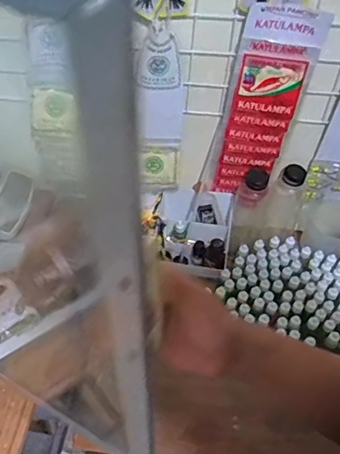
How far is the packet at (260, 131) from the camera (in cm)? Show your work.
Edges: (269, 54), (233, 193)
Physical size: about 24.7 cm
Size in pixels = sqrt((269 - 233)^2 + (193 - 54)^2) = 144 px
Focal length: about 510 px
Depth = focal length * physical size / size in pixels = 510 * 24.7 / 144 = 87.5 cm
